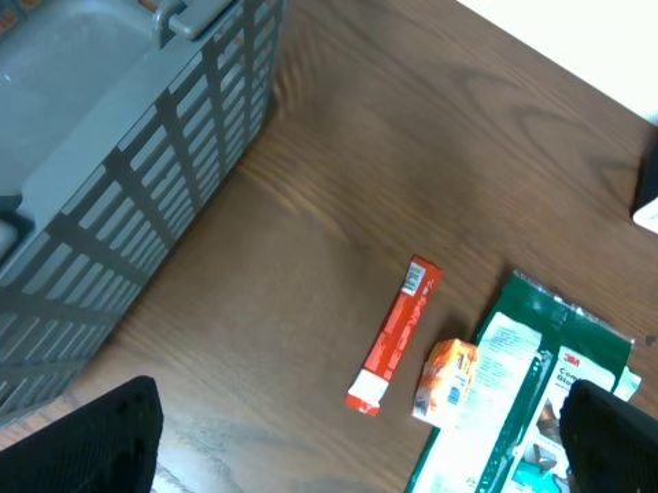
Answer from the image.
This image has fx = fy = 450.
[request] gap between jaw tips and the grey basket seen at (x=88, y=163) in centimeters? Reply in plain English.
[reply] Estimated at 17.0 centimeters.
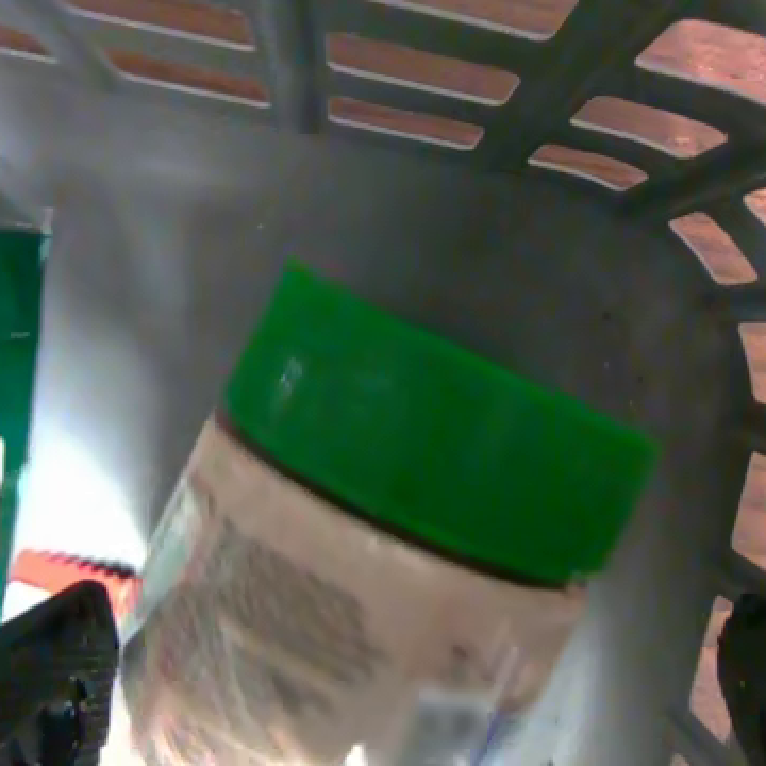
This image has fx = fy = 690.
[request] gap between jaw tips and the jar seen at (x=356, y=618) in centimeters? Reply in plain English.
[reply] Estimated at 1.2 centimeters.
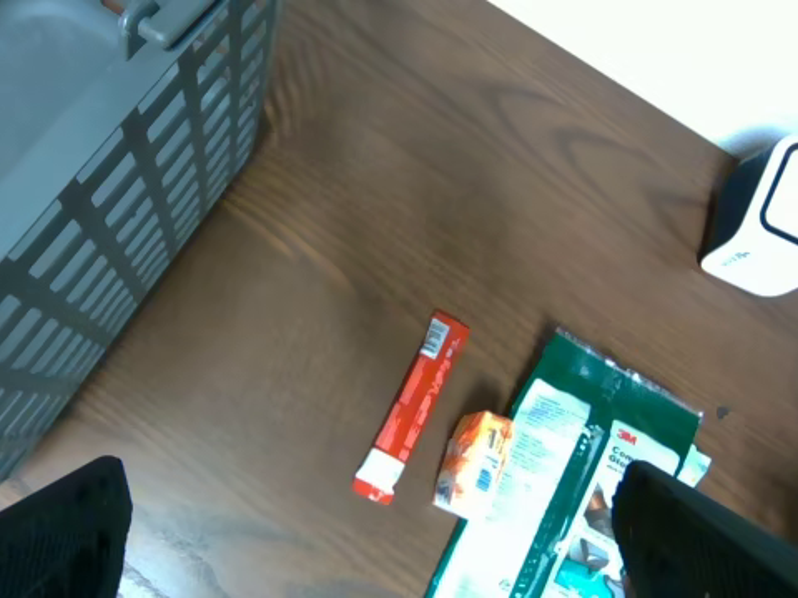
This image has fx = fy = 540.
[request] gap between jaw tips and the grey basket seen at (x=40, y=198) in centimeters? Reply in plain English.
[reply] Estimated at 17.0 centimeters.
